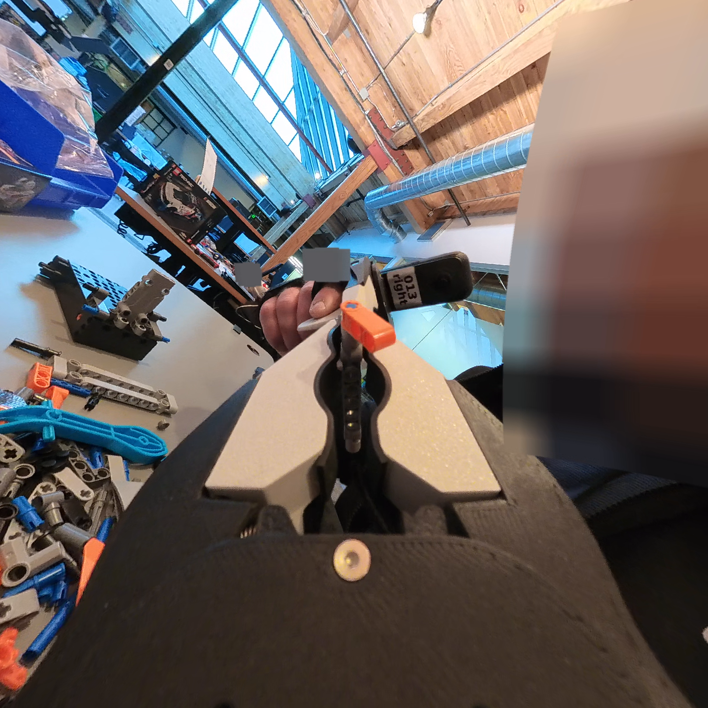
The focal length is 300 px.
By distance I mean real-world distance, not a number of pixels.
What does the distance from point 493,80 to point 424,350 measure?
2576mm

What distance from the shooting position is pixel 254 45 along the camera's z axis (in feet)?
15.077

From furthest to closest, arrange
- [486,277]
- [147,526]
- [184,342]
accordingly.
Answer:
[486,277]
[184,342]
[147,526]

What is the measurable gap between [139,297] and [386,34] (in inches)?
168.94

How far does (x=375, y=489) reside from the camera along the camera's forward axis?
34.3 cm

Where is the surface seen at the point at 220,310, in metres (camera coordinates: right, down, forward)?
(-0.775, -0.251, 1.722)

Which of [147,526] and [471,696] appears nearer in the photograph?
[471,696]

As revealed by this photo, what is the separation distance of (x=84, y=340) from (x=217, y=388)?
0.484 feet

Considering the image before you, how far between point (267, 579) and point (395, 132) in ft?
15.567

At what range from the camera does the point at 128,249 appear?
0.539m

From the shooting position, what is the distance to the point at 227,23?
14.864 ft

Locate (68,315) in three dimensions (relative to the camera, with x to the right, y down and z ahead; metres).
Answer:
(-0.245, -0.033, 0.255)

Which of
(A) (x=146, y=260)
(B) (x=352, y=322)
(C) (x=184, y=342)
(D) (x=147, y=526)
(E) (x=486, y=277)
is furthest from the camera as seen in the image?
(E) (x=486, y=277)

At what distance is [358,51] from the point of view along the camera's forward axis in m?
3.389

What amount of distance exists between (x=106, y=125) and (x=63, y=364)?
4.803 ft

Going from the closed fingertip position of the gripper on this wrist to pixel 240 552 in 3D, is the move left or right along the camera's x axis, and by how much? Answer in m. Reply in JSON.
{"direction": "left", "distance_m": 0.019}

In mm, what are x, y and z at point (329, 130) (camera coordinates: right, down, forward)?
(-397, -3569, 4740)

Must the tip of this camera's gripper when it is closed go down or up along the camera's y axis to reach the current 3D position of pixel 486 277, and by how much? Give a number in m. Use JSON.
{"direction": "up", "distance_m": 0.960}

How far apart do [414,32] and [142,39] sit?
185.91 inches

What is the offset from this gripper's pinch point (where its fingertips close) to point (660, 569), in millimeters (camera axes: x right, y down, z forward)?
(193, 151, 35)

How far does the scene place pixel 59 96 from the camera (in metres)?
0.406

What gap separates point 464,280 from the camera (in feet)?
0.890

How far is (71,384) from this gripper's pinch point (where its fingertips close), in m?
0.199

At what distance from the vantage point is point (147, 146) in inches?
187.42

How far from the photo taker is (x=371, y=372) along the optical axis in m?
0.103

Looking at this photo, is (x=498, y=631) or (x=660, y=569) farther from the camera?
(x=660, y=569)

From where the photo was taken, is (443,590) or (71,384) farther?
(71,384)
